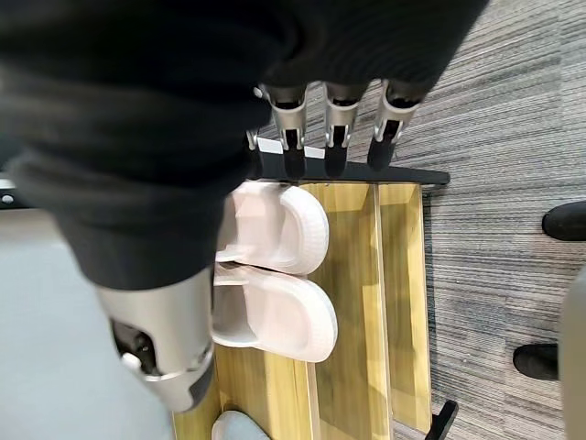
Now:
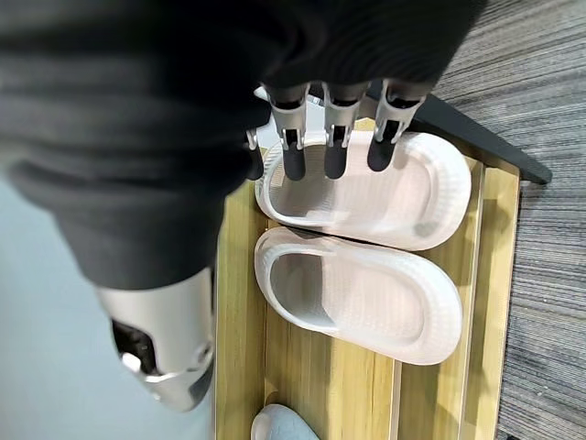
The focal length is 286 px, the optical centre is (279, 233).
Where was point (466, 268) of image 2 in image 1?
[374, 269]
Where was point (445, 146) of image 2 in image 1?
[306, 196]
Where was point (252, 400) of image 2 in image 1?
[210, 410]
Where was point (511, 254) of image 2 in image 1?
[421, 248]
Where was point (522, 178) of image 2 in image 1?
[421, 183]
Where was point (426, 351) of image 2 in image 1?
[313, 352]
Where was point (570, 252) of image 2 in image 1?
[471, 239]
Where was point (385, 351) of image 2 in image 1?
[291, 355]
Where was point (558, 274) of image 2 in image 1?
[465, 258]
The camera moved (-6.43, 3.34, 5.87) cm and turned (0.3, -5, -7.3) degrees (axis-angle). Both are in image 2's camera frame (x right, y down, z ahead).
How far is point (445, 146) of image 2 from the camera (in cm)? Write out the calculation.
In image 1: (306, 196)
Lens distortion: small
With the camera's turn undone = (306, 196) rotated by (-0.3, 5, 7.3) degrees = (336, 202)
Disparity in x = 336 - 445 = -109 px
Pixels from centre = 336 - 279 = 57 px
Depth = (focal length · move right - pixels from centre · move ahead) / disparity = (286 · (-6.43) - 57 · 5.87) / (-109) = (-1838.98 - 334.59) / (-109) = -2173.57 / (-109) = 19.9 cm
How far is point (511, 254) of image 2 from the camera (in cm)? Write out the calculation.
In image 1: (421, 248)
Lens distortion: small
With the camera's turn undone = (421, 248) rotated by (-0.3, 5, 7.3) degrees = (450, 271)
Disparity in x = 450 - 511 = -61 px
Pixels from centre = 450 - 279 = 171 px
Depth = (focal length · move right - pixels from centre · move ahead) / disparity = (286 · (-6.43) - 171 · 5.87) / (-61) = (-1838.98 - 1003.77) / (-61) = -2842.75 / (-61) = 46.6 cm
